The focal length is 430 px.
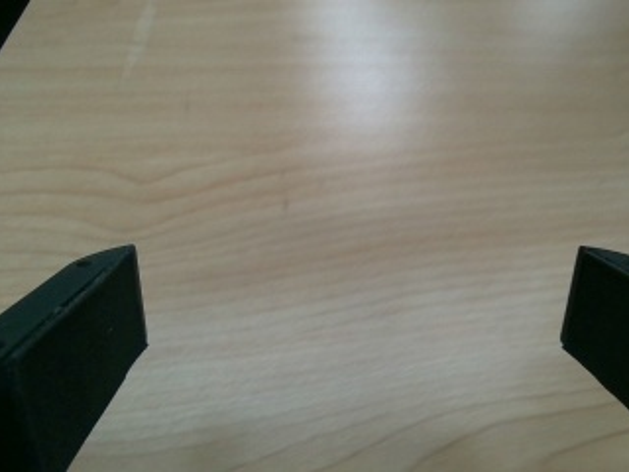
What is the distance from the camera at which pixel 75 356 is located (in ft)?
0.210

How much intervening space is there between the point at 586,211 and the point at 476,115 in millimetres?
66

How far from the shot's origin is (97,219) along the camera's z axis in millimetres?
161

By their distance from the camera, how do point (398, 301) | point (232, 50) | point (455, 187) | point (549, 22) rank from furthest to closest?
point (549, 22), point (232, 50), point (455, 187), point (398, 301)

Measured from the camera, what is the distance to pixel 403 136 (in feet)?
0.631

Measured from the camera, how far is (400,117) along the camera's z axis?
200 millimetres

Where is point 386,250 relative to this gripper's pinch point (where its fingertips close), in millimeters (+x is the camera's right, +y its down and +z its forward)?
(16, -1, 44)

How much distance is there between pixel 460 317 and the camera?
14.3 centimetres

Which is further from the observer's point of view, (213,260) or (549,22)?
(549,22)

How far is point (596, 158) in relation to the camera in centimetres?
18.8

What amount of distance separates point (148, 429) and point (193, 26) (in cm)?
21.4

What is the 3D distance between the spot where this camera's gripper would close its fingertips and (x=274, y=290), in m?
0.043

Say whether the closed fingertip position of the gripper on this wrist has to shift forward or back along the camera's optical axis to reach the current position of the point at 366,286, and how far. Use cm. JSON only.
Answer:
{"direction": "forward", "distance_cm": 3.6}

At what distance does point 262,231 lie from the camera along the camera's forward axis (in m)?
0.160

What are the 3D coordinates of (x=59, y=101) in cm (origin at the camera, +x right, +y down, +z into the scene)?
(-12.1, -6.4, 20.0)

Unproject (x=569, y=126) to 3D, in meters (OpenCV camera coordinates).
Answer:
(0.120, -0.052, 0.200)

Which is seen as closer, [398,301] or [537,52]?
[398,301]

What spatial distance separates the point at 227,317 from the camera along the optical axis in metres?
0.140

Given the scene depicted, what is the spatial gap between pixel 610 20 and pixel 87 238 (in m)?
0.316

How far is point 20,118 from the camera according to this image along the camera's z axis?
0.191 m

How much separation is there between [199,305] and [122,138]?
0.092m

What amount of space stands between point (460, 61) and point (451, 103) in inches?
1.48

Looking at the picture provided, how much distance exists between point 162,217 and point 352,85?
115 mm

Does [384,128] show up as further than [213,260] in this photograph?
Yes

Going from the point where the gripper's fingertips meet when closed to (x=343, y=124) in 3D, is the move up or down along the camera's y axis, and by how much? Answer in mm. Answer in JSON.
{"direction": "up", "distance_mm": 57}

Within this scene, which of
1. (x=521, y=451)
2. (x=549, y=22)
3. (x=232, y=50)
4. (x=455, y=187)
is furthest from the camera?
(x=549, y=22)

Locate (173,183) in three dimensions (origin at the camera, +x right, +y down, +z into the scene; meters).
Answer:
(-0.057, -0.021, 0.172)
